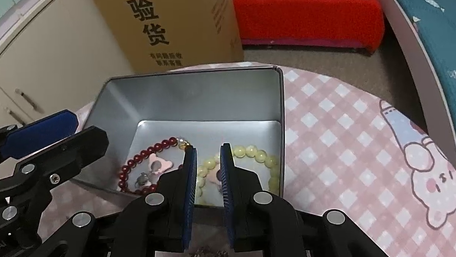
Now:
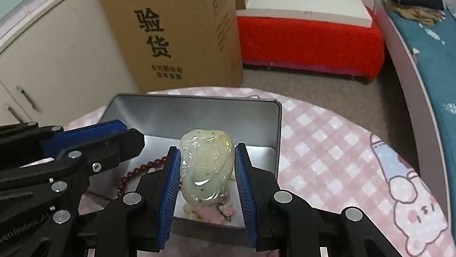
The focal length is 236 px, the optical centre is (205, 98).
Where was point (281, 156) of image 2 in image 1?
[287, 129]
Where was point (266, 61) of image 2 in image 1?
[266, 40]
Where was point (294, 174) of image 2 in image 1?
[303, 147]
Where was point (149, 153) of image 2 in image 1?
[148, 138]
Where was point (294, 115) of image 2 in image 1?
[298, 85]
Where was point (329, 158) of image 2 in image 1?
[339, 127]
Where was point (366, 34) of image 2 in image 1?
[365, 5]
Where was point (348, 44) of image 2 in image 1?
[347, 16]
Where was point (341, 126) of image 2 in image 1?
[348, 93]
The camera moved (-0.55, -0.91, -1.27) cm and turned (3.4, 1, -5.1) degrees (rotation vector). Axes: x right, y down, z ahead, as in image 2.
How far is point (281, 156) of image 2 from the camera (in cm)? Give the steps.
Same point in image 1: (287, 129)
Lens distortion: too large to triangulate
Depth: about 20.9 cm
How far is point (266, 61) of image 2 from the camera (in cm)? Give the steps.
Same point in image 1: (266, 40)
Lens distortion: small
With the camera's turn undone = (266, 40) rotated by (-3.4, -1, 5.1) degrees = (265, 60)
Shift in x = 265 - 266 = -1 px, too small to triangulate
Depth: about 123.7 cm
